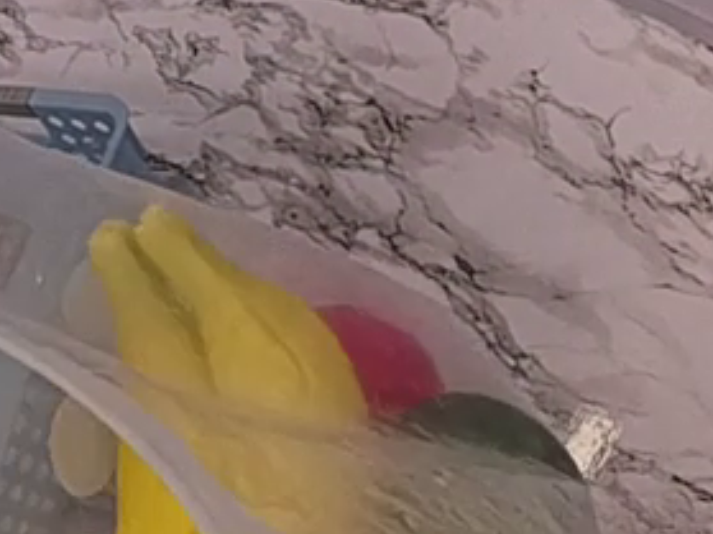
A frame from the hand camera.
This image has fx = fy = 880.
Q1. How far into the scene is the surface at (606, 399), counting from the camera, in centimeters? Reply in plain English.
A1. The picture puts the surface at (606, 399) at a depth of 39.3 cm.

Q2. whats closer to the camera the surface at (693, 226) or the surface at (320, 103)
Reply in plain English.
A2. Checking the surface at (693, 226) against the surface at (320, 103), the one with less depth is the surface at (693, 226).

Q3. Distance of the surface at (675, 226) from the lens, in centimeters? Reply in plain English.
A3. The surface at (675, 226) is at a depth of 42.3 cm.

